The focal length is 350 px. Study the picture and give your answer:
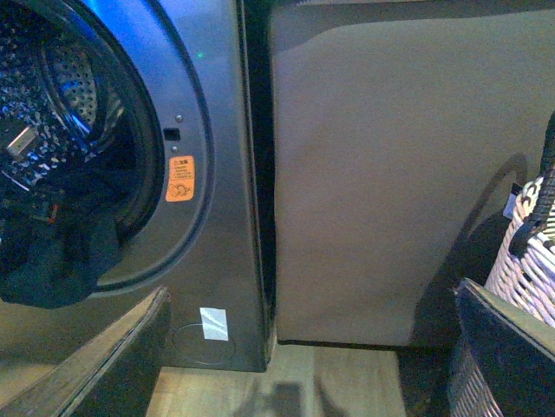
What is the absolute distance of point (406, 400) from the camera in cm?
59.7

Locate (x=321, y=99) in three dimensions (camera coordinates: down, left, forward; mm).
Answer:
(-126, -48, 384)

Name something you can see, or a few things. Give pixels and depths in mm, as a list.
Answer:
- woven basket (525, 261): 303 mm

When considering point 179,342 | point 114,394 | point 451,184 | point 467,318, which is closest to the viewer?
point 114,394

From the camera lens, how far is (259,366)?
24.52 inches

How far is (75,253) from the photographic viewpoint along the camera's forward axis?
469mm

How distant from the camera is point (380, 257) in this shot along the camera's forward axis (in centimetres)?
49.3

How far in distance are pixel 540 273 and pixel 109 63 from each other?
46.1cm

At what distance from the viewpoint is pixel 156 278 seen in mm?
524

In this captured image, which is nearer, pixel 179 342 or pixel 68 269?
pixel 68 269

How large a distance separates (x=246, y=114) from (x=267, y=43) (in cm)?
7.9

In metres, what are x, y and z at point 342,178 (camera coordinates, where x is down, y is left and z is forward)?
(-0.043, -0.081, 0.433)

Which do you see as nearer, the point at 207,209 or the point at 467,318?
the point at 467,318

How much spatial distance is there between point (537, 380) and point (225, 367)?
636 mm

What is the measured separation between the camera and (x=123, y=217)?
1.564 feet

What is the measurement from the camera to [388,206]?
44.6 cm

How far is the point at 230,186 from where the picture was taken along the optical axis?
43.1 cm

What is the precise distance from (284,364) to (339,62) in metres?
0.54
